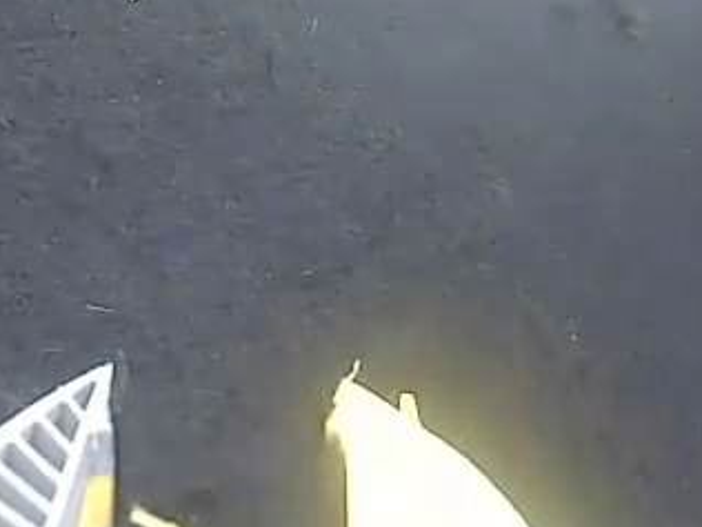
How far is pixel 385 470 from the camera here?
11.4cm

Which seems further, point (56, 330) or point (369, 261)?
point (369, 261)

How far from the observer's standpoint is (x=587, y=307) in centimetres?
28.5

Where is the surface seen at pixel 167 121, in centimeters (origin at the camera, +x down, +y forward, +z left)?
(-3.5, 24.4, 4.5)

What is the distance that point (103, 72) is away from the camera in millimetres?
242

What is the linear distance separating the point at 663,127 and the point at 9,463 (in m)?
0.283

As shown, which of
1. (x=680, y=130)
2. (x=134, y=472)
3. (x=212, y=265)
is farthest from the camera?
(x=680, y=130)

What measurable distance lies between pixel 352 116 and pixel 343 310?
62mm

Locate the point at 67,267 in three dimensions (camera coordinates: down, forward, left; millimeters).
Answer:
(1, 211, 60)

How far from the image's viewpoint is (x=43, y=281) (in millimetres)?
207

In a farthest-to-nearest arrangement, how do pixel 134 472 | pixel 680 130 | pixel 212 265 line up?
1. pixel 680 130
2. pixel 212 265
3. pixel 134 472

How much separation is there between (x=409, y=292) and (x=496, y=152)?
65 millimetres

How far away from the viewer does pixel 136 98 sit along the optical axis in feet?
0.796

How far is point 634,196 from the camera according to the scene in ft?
1.048

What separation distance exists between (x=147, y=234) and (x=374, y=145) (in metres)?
0.077

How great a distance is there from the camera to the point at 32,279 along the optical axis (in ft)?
0.675

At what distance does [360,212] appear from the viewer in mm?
260

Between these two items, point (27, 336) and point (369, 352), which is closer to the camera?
point (27, 336)

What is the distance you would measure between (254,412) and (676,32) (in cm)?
24.3

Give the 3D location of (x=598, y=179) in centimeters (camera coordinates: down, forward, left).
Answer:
(-2.6, 31.6, -7.4)

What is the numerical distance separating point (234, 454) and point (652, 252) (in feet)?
0.514

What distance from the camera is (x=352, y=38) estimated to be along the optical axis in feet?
0.960

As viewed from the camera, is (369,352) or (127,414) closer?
(127,414)
